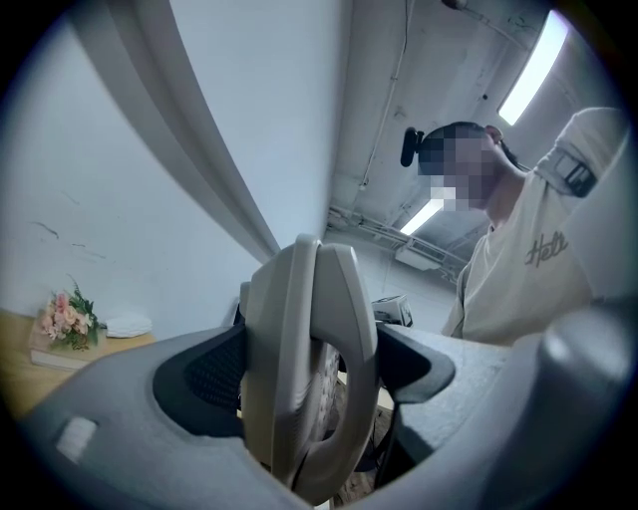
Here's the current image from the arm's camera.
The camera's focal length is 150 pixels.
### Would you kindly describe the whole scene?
A pale grey object with a curved, handle-like part, resembling a telephone, sits between the jaws of a gripper in an indoor room. On the left, pink flowers rest on a light wooden surface beside a white wall. On the right stands a person in a cream top with a blurred face, beneath bright ceiling lights.

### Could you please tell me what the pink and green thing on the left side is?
It is a small bunch of pink flowers with green leaves.

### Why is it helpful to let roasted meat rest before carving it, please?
Resting helps the meat hold on to its juices, so it stays moist when carved.

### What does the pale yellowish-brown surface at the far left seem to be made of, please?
Light-coloured wood

### Of the handset seen at (x=359, y=339) and the point at (x=265, y=254), is the latter farther from the camera? Write 1 for yes and 0 for no.
1

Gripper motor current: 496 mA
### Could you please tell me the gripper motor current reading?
The gripper motor current is 496 mA.

